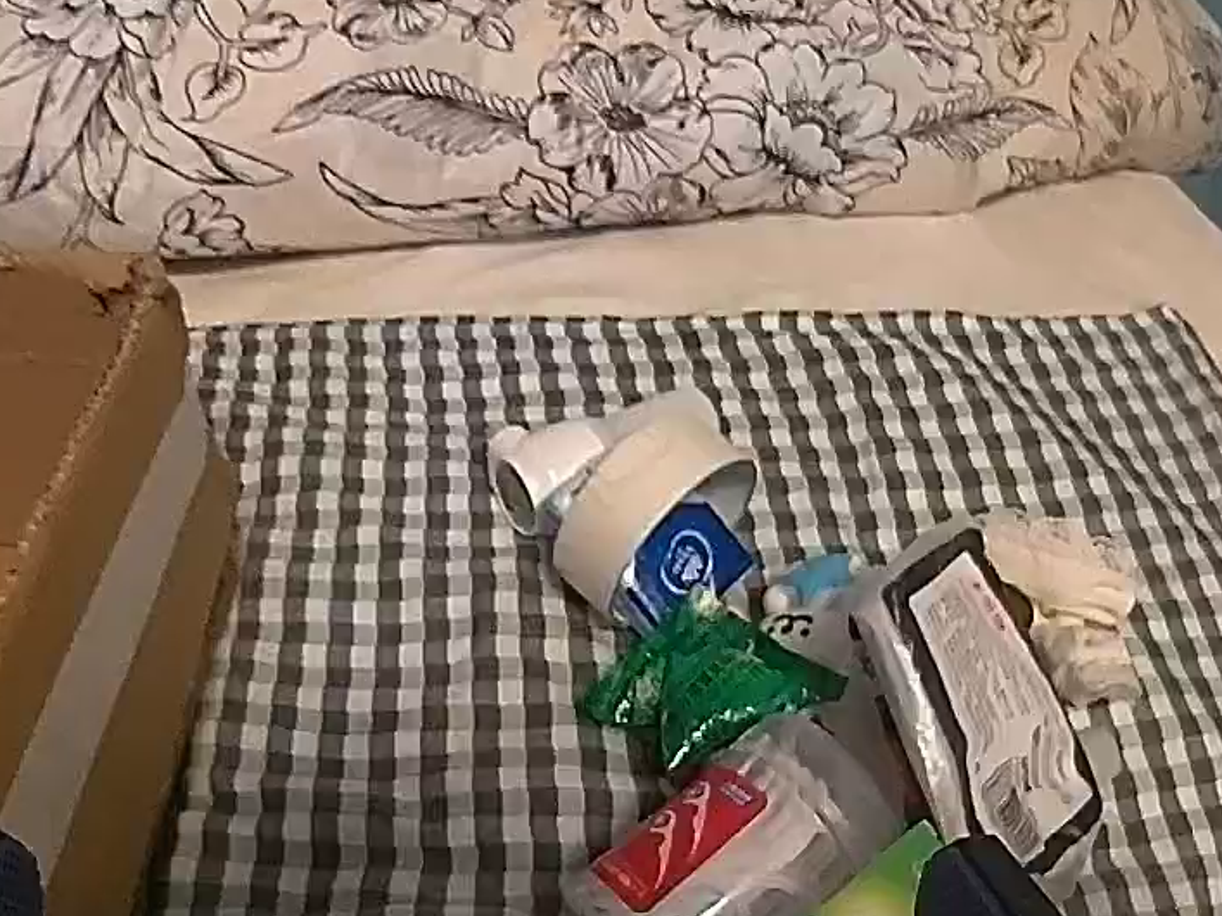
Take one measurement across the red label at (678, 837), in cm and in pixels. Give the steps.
Physical size ≈ 5.0 cm
Edges: (613, 892), (749, 779)
Apparent size = sqrt((749 - 613)^2 + (892 - 779)^2) = 177 px
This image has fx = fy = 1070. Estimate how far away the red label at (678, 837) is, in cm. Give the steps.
Depth = focal length * physical size / apparent size = 1070 * 5.0 / 177 = 30.2 cm
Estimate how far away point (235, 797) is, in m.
0.362
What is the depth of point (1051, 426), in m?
0.462
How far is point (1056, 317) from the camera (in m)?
0.514
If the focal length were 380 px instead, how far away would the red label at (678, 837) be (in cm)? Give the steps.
Depth = focal length * physical size / apparent size = 380 * 5.0 / 177 = 10.7 cm
